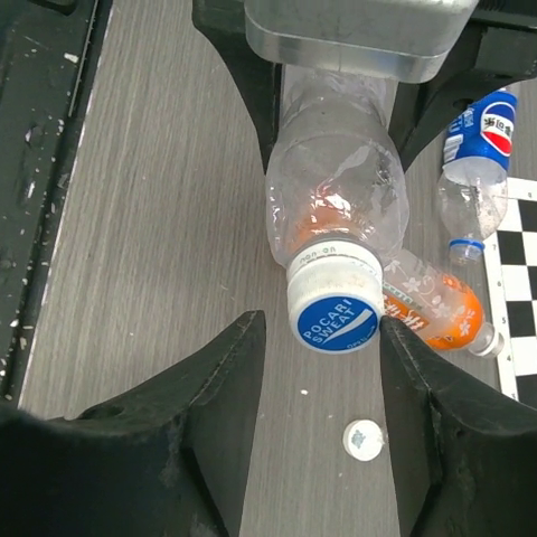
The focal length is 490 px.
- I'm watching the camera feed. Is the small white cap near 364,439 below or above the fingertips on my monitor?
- In the image, the small white cap near 364,439 is below the fingertips.
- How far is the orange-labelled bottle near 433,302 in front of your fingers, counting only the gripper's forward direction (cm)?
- Roughly 13.6 cm ahead of the tips.
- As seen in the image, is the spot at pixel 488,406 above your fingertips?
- No.
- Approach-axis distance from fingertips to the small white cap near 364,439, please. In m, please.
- The small white cap near 364,439: 0.059 m.
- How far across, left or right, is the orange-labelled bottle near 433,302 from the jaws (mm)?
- I'd say 83 mm to the right.
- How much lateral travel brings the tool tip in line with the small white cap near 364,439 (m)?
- Should be 0.031 m to the right.
